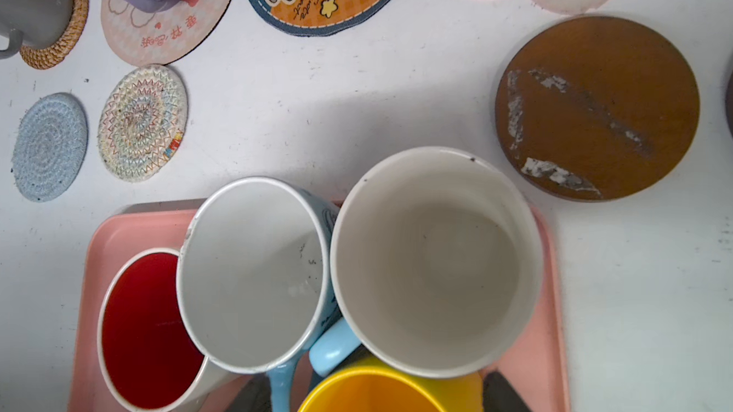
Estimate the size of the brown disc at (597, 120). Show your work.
True span: about 10.8 cm
Edges: (597, 16), (597, 200)
Apparent span = 200 - 16 = 184 px
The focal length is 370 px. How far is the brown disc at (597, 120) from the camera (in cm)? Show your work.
Distance = focal length * true span / apparent span = 370 * 10.8 / 184 = 21.7 cm
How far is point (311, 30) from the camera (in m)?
0.308
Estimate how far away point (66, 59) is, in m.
0.407
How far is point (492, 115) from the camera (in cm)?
25.3
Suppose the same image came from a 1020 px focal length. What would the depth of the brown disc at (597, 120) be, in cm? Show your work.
Distance = focal length * true span / apparent span = 1020 * 10.8 / 184 = 59.9 cm
